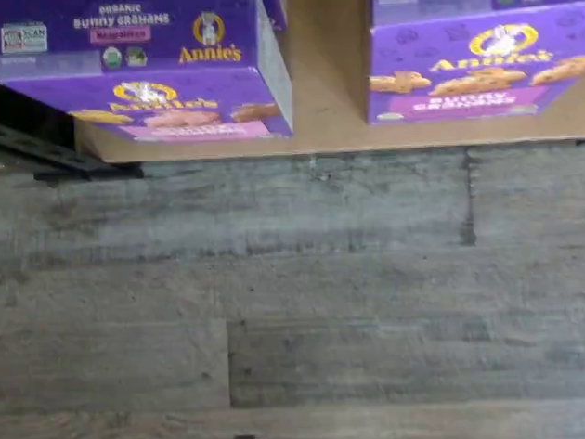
**Question:** Measure how far the spot at pixel (4,357) and the spot at pixel (461,136) are from each other.
Options: 48.9 cm | 174.1 cm | 92.3 cm | 26.0 cm
**Answer:** 48.9 cm

**Question:** is the spot at pixel (146,236) closer than 90 cm to the camera
Options: Yes | No
**Answer:** Yes

**Question:** ok so the spot at pixel (461,136) and the spot at pixel (4,357), which one is further away from the camera in this shot
Options: the spot at pixel (461,136) | the spot at pixel (4,357)
**Answer:** the spot at pixel (4,357)

**Question:** Let me know whether the spot at pixel (421,398) is farther from the camera than 100 cm.
Options: Yes | No
**Answer:** No

**Question:** Tell me the distance between the spot at pixel (59,106) and the spot at pixel (126,405).
Options: 9.1 cm | 17.1 cm | 32.4 cm
**Answer:** 32.4 cm

**Question:** What depth would a depth sensor at the camera report for the spot at pixel (59,106)?
Options: 73.8 cm | 334.1 cm | 34.7 cm | 157.0 cm
**Answer:** 34.7 cm

